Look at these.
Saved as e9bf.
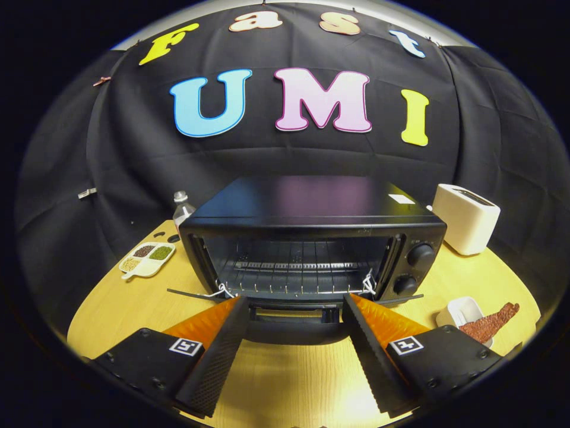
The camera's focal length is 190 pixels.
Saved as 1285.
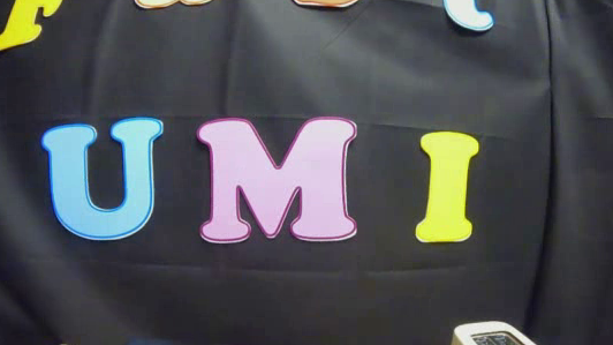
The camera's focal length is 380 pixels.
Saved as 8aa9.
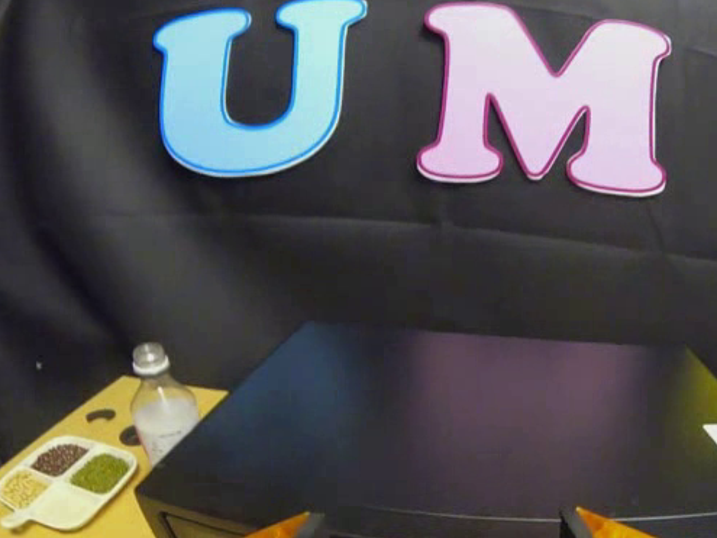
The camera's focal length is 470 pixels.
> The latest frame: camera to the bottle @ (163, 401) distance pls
The distance from the camera to the bottle @ (163, 401) is 13.5 in.
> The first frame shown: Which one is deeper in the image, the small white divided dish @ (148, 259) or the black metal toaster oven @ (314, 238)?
Between the black metal toaster oven @ (314, 238) and the small white divided dish @ (148, 259), the greater distance from the camera belongs to the small white divided dish.
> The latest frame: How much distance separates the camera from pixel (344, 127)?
From the lens, pixel (344, 127) is about 25.0 in away.
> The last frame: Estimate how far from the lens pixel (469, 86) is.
The camera depth at pixel (469, 86) is 23.8 in.
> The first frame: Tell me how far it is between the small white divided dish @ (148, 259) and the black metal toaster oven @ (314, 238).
The straight-line distance between the small white divided dish @ (148, 259) and the black metal toaster oven @ (314, 238) is 18.6 in.
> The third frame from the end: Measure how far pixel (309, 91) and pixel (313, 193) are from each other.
The Euclidean distance from pixel (309, 91) to pixel (313, 193) measures 22.0 in.
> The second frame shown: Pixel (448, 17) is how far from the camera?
Pixel (448, 17) has a depth from the camera of 36.7 in.
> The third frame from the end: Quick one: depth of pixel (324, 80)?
The depth of pixel (324, 80) is 21.7 in.
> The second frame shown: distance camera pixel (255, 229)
The camera sees pixel (255, 229) at a depth of 33.2 in.
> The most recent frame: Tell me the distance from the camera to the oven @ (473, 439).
Seen from the camera, the oven @ (473, 439) lies at a depth of 8.1 in.
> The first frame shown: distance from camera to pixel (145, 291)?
Relative to the camera, pixel (145, 291) sits at a depth of 12.6 in.
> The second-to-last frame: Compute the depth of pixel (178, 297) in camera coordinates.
Along the camera's viewing axis, pixel (178, 297) is 32.0 in out.
